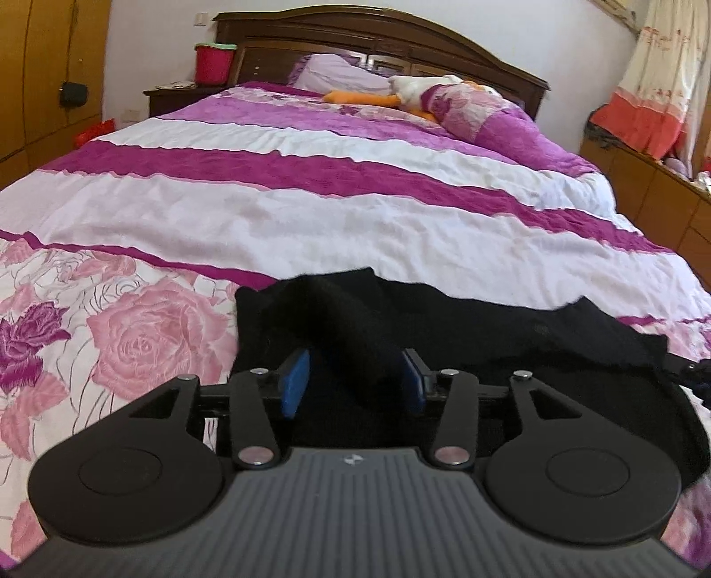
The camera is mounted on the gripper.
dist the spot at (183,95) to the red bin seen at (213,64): 25.7 cm
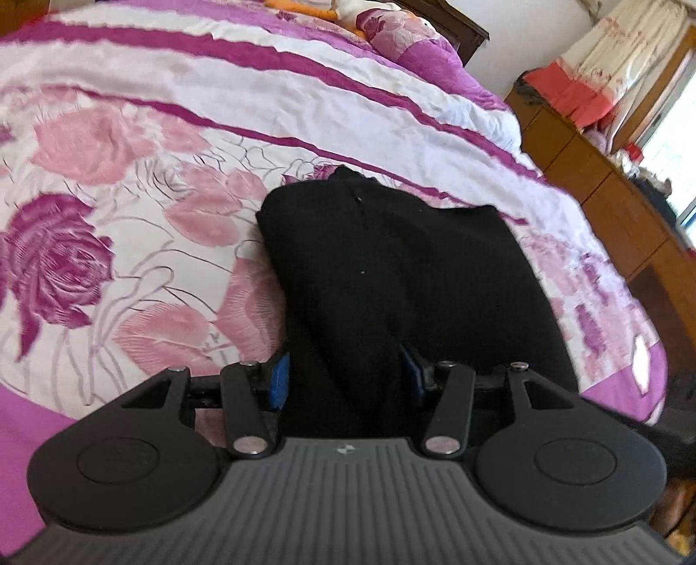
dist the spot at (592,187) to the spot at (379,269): 190.9 cm
